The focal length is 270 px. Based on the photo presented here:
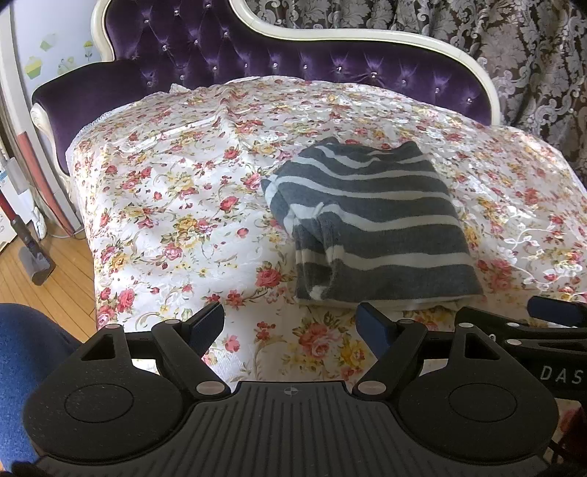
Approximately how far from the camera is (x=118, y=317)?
0.686ft

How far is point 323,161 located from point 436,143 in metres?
0.278

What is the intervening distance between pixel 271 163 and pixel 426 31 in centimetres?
66.0

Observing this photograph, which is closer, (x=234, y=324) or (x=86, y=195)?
(x=234, y=324)

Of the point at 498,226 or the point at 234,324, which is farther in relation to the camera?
the point at 498,226

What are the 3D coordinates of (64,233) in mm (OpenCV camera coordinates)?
(-865, -43, 783)

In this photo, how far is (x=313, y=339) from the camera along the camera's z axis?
19.4cm

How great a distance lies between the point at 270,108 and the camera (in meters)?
0.497

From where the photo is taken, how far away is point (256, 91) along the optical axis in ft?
1.894

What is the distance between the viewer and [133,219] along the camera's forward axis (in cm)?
29.2

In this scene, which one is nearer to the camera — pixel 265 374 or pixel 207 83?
pixel 265 374

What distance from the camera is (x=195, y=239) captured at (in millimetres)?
275

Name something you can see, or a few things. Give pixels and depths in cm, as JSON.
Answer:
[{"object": "floral bed cover", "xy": [176, 206], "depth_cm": 32.1}]

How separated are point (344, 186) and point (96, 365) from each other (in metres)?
0.248

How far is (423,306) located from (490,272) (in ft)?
0.374

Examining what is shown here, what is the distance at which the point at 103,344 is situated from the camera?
0.077 metres

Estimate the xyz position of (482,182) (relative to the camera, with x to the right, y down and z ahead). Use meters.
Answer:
(0.304, -0.099, 0.346)

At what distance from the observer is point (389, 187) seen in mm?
251
